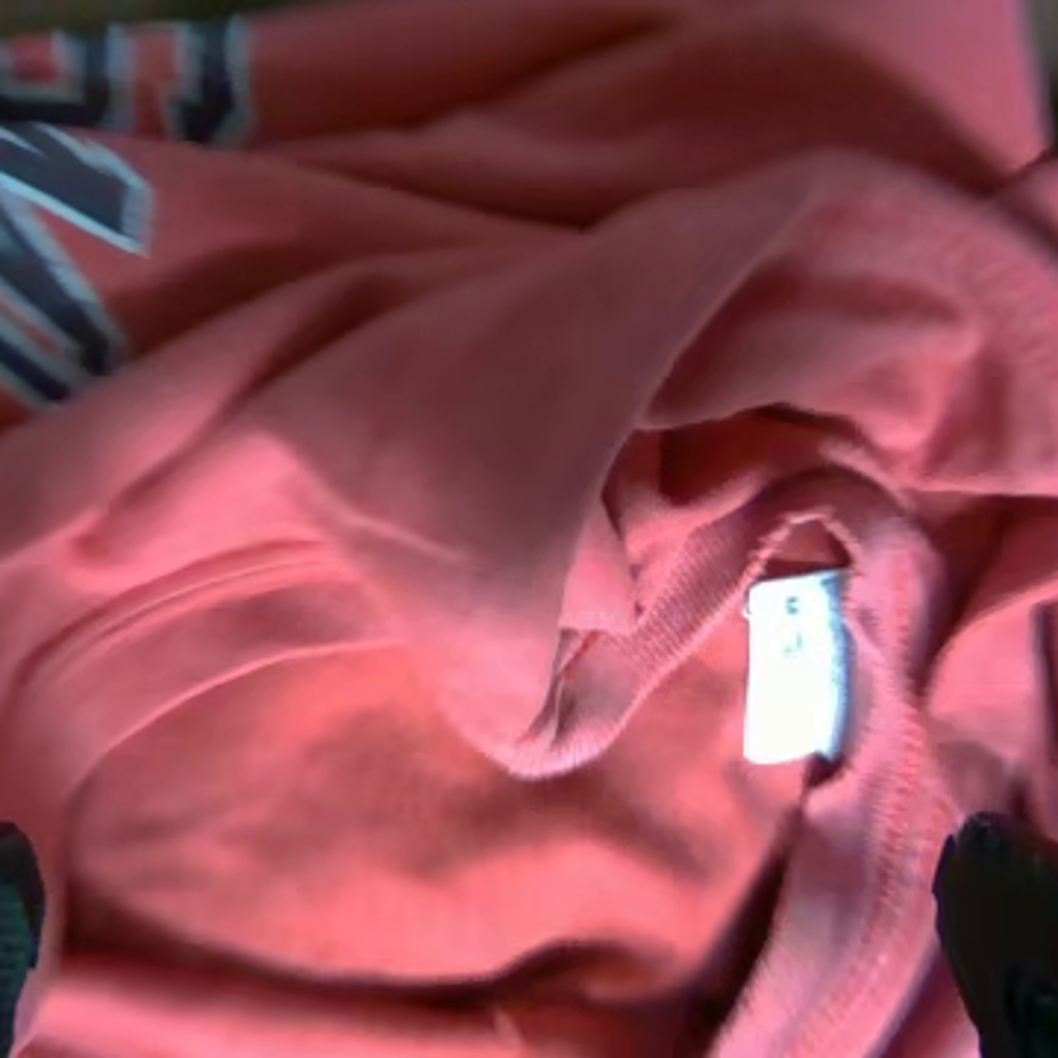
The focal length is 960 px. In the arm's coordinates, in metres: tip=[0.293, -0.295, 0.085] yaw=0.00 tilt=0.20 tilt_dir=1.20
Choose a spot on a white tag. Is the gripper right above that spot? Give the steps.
White tag: pixel (794, 603)
Going straight down, the gripper lands at: (459, 648)
Gap right in the image: about 0.054 m
Gap up in the image: about 0.007 m
Image right, in the arm's axes = (cos(yaw), sin(yaw)) = (cos(0.00), sin(0.00)) = (1.000, 0.000)
Image up, in the arm's axes = (-sin(yaw), cos(yaw)) = (0.000, 1.000)
Move = gap right * image right + gap up * image up = 0.054 * (1.000, 0.000) + 0.007 * (0.000, 1.000) = (0.054, 0.007) m
New position = tip + move = (0.293, -0.295) + (0.054, 0.007) = (0.347, -0.288) m
Length of the move = sqrt(0.054^2 + 0.007^2) = 0.054 m
Lined up (within 0.02 m)? 0.054 >= 0.02, so no
